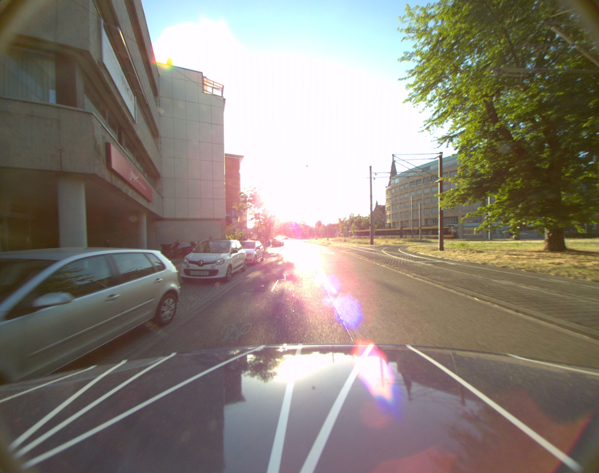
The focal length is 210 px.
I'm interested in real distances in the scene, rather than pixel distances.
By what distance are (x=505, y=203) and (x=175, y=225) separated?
24624mm

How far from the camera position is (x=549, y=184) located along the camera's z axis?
10.1 m

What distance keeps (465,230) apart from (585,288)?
7102 cm

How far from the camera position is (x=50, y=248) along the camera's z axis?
56.8 feet

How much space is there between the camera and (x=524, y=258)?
10.1 m

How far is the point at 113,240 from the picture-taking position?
1874 centimetres

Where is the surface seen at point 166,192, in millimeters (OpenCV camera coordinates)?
(-12930, -4451, 20351)

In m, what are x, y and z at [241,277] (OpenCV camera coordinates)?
(-2.59, 1.69, 9.18)

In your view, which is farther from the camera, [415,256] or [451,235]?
[451,235]

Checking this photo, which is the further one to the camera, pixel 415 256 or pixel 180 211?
pixel 180 211

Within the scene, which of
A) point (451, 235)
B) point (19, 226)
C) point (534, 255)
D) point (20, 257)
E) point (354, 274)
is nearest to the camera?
point (354, 274)

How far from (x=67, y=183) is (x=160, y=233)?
14529 mm

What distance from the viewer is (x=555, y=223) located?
10.0 meters

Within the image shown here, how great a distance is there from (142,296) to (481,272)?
11228mm

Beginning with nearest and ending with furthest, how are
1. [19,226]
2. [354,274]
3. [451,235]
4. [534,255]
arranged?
[354,274] < [534,255] < [19,226] < [451,235]

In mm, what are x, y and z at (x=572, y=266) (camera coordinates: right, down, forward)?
(9987, 1015, 7721)

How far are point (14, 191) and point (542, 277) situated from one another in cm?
1963

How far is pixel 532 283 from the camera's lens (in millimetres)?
6579

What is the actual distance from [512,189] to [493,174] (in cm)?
153

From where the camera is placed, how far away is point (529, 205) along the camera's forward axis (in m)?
8.97

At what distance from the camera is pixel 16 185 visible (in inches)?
284

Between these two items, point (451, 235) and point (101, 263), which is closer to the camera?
point (101, 263)

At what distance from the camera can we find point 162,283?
3.86m
